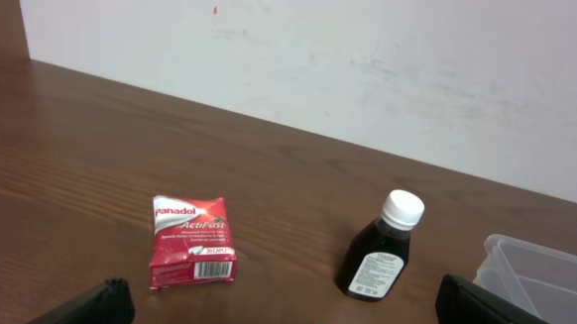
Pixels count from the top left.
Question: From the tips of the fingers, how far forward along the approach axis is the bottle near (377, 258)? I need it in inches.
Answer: 5.8 in

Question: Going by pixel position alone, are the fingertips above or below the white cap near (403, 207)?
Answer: below

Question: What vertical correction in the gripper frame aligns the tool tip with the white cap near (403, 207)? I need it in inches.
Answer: down 2.4 in

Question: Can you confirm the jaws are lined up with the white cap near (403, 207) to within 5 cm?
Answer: no

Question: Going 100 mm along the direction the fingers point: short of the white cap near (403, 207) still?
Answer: yes

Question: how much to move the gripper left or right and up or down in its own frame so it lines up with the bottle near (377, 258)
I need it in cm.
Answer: right 8.6 cm / down 11.1 cm

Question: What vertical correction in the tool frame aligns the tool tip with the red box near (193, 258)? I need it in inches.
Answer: down 4.1 in

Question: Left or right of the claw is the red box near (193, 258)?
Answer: left

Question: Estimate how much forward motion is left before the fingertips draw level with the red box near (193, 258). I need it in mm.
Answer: 138 mm

